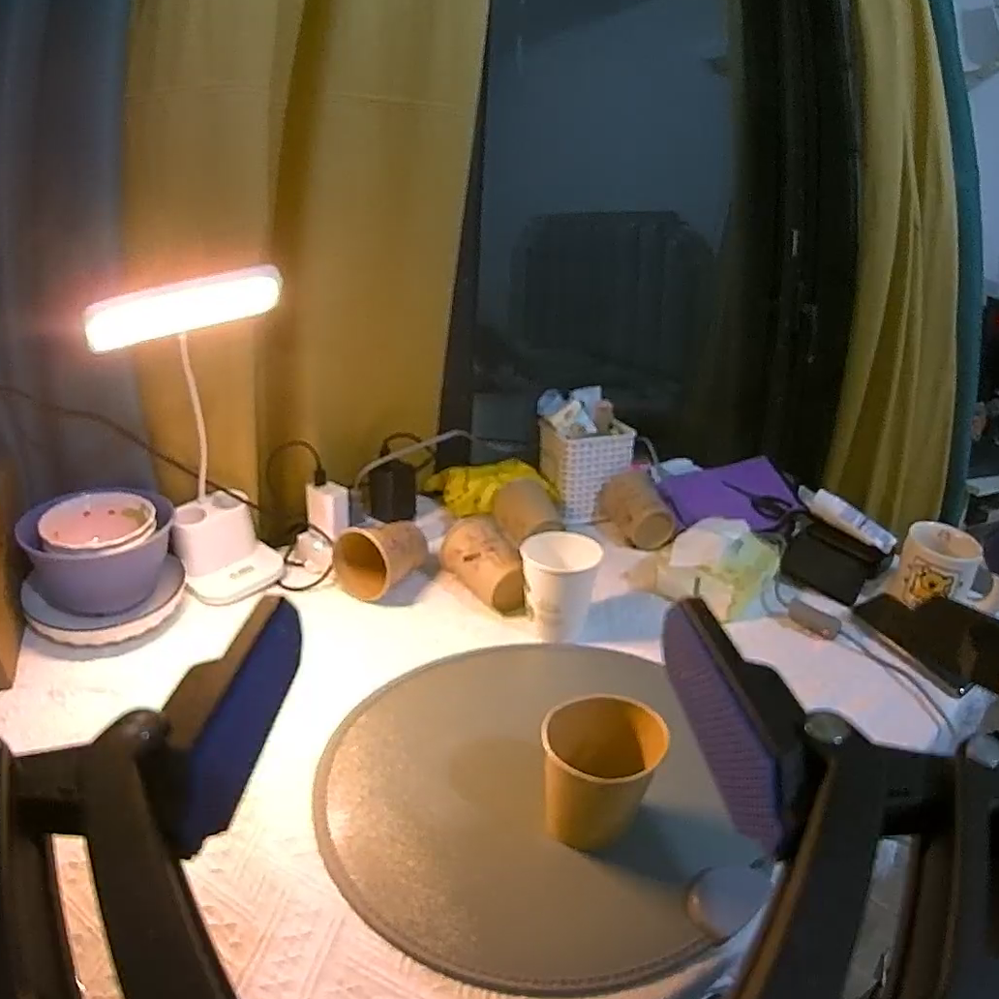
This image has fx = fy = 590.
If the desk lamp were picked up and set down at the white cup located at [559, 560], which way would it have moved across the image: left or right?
right
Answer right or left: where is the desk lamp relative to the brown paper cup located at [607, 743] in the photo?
left
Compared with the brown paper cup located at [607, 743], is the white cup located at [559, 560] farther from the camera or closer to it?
farther
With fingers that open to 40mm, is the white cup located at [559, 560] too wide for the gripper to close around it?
yep
